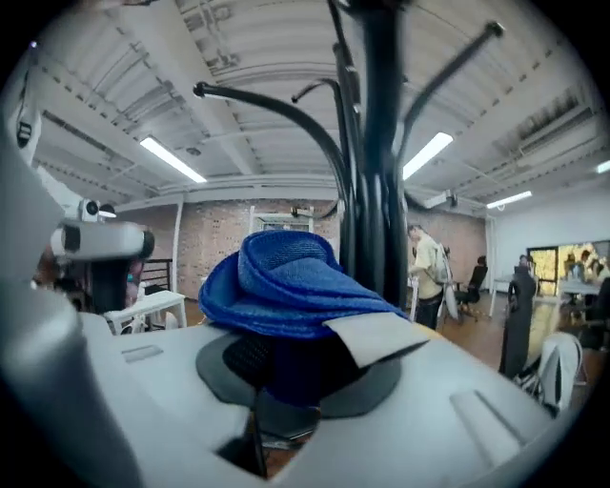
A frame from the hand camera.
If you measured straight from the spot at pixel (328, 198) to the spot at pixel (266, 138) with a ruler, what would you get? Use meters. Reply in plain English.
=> The distance is about 1.47 m.
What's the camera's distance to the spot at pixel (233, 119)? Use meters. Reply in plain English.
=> The spot at pixel (233, 119) sits about 1.32 m away.
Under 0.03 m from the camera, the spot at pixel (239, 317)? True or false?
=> false
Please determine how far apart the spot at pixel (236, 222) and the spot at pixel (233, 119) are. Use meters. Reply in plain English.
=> It's about 1.78 m.
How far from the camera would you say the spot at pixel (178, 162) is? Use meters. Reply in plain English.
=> 1.31 m, roughly.
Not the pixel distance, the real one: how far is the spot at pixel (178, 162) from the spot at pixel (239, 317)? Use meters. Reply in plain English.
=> 2.21 m
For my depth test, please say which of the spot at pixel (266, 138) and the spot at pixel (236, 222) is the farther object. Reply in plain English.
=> Probably the spot at pixel (236, 222).
